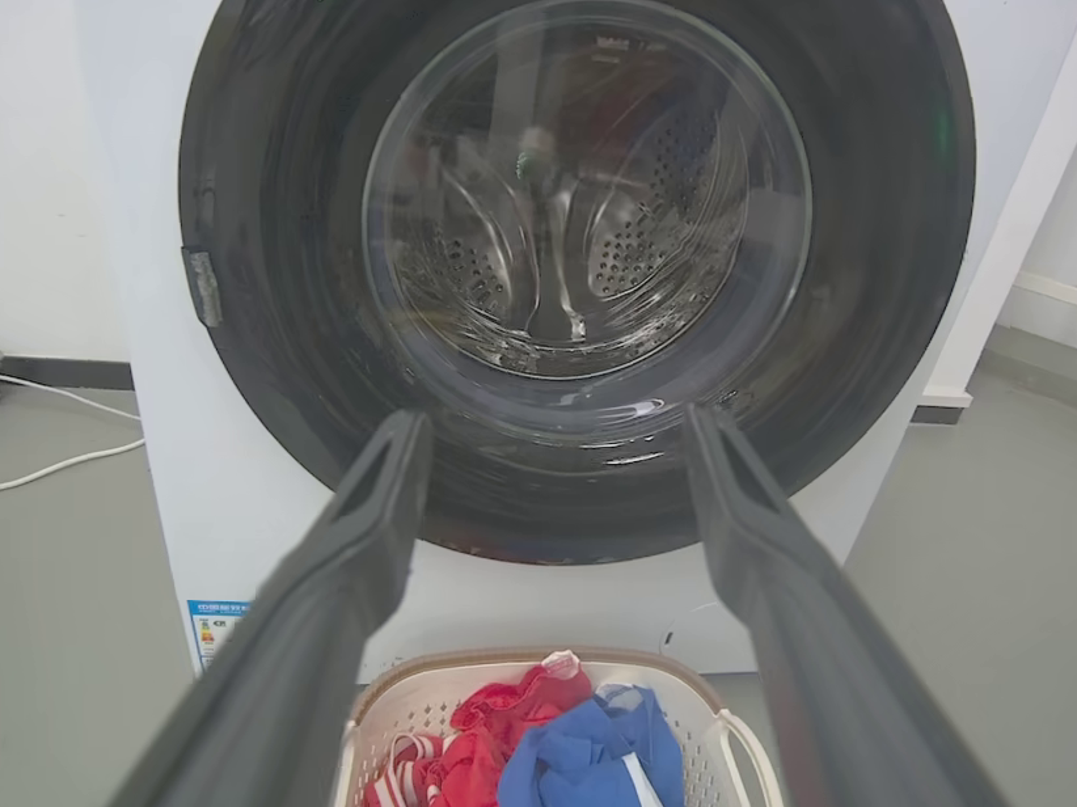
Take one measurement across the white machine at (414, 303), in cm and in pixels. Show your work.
Physical size ≈ 55.2 cm
Endpoints: (123, 303), (945, 303)
Size in the image = 945 - 123 = 822 px
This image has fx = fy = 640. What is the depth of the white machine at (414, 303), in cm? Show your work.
Distance from the camera = focal length × physical size / size in the image = 640 × 55.2 / 822 = 43.0 cm
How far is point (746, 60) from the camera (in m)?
0.381
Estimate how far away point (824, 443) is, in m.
0.495
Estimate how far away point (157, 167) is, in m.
0.375
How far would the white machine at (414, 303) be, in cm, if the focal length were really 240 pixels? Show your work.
Distance from the camera = focal length × physical size / size in the image = 240 × 55.2 / 822 = 16.1 cm
